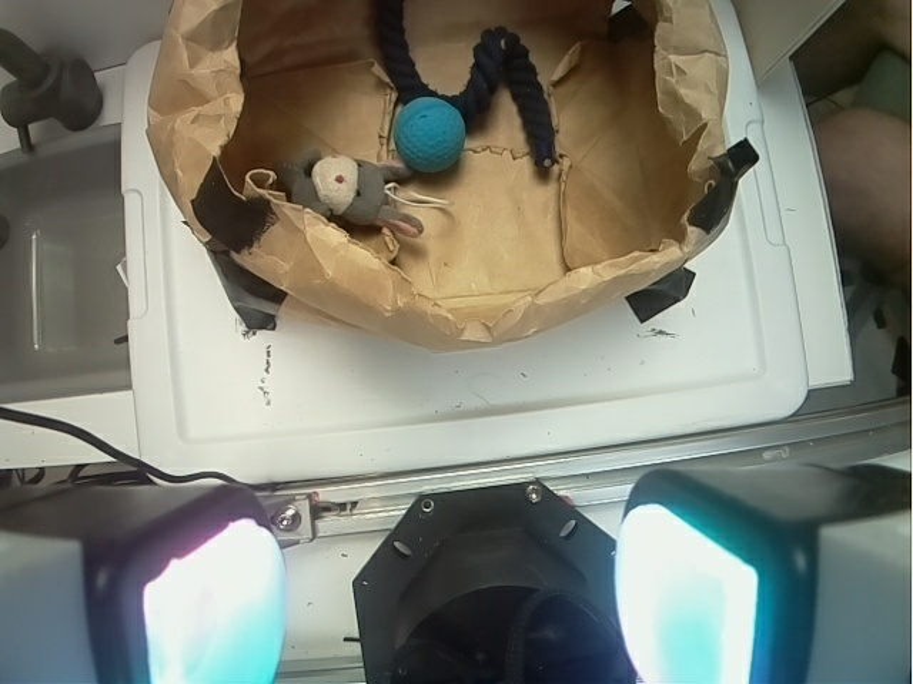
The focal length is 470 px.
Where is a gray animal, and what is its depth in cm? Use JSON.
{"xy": [350, 187], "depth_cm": 25.0}
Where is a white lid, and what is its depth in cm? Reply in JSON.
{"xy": [471, 386], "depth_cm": 28.0}
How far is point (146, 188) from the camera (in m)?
0.296
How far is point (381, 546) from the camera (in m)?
0.267
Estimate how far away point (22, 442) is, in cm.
29.0
